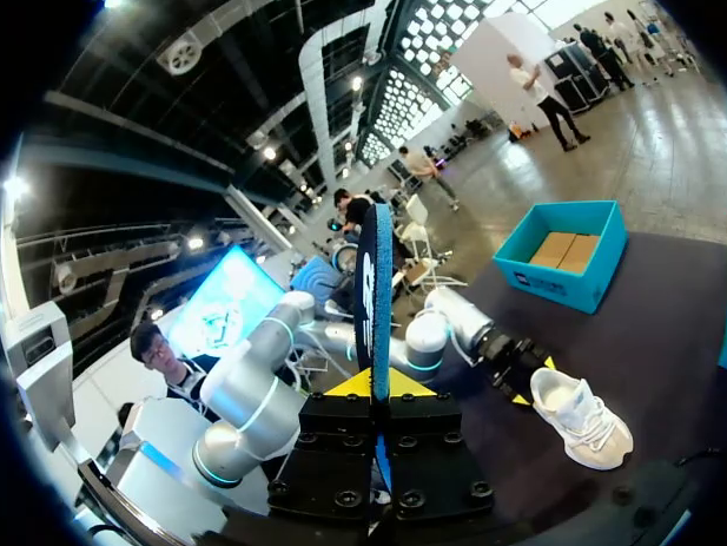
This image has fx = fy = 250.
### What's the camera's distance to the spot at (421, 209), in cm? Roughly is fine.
Roughly 308 cm

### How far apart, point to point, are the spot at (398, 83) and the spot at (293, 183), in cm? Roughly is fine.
Roughly 465 cm

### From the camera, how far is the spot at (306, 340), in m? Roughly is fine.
Roughly 0.65 m

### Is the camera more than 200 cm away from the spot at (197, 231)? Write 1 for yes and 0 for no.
1

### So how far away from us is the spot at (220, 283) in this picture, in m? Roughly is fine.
Roughly 1.75 m

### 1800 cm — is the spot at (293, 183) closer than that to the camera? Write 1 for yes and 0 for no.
1

